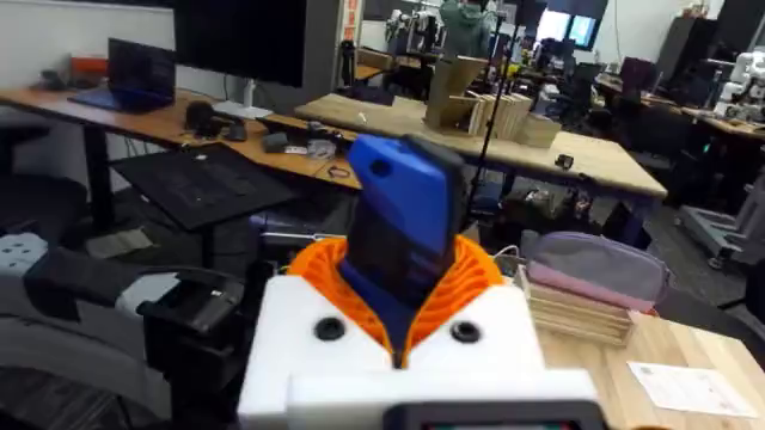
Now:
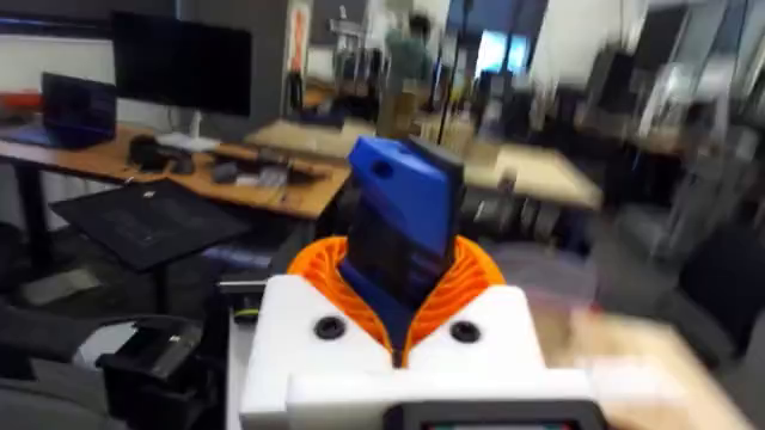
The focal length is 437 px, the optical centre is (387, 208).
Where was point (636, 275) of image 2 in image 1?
[696, 274]
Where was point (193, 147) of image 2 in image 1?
[246, 115]
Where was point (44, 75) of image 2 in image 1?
[110, 41]
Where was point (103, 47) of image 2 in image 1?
[165, 15]
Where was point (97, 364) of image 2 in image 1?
[138, 311]
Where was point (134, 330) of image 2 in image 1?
[176, 281]
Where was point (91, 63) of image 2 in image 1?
[154, 31]
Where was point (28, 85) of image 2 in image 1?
[95, 50]
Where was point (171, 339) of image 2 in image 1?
[213, 294]
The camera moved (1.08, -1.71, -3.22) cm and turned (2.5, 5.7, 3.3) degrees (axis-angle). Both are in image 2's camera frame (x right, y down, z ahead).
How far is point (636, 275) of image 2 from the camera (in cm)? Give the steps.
In image 1: (696, 274)
Lens distortion: small
Without the rotation = (696, 274) rotated by (-2.5, -5.7, -3.3) degrees = (640, 273)
Shift in x = 640 - 636 = 4 px, too small to triangulate
Depth ≈ 299.9 cm
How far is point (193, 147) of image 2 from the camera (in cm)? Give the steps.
In image 1: (246, 115)
Lens distortion: small
Without the rotation = (246, 115) rotated by (-2.5, -5.7, -3.3) degrees = (193, 141)
Shift in y = 141 - 147 = -6 px, too small to triangulate
Depth ≈ 177.6 cm
